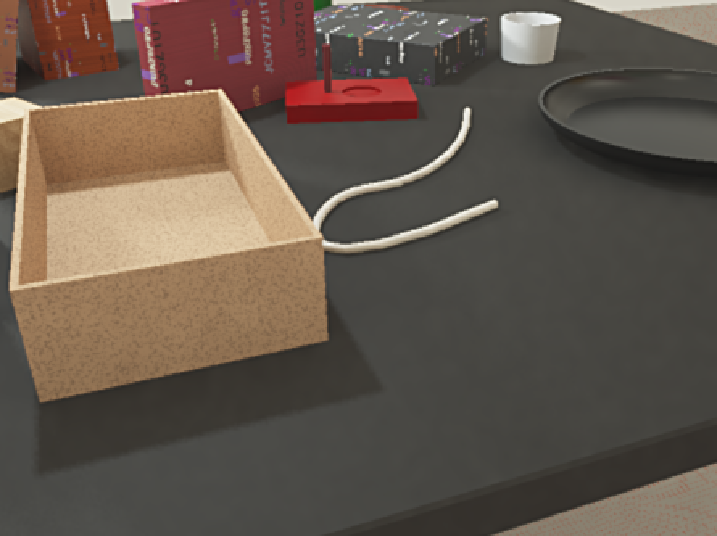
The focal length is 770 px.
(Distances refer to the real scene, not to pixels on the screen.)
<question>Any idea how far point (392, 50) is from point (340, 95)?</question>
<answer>approx. 128 mm</answer>
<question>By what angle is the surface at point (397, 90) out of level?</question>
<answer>approx. 0°</answer>
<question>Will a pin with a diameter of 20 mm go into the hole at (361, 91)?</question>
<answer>yes</answer>
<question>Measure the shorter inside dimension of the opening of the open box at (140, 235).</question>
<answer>approx. 134 mm</answer>
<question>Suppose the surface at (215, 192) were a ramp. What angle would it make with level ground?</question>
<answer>approx. 0°</answer>
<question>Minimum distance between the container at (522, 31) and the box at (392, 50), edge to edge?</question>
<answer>approx. 19 mm</answer>
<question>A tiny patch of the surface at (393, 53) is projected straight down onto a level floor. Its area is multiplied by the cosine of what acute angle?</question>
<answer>approx. 90°</answer>
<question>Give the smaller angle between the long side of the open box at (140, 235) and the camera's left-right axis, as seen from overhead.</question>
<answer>approx. 71°</answer>
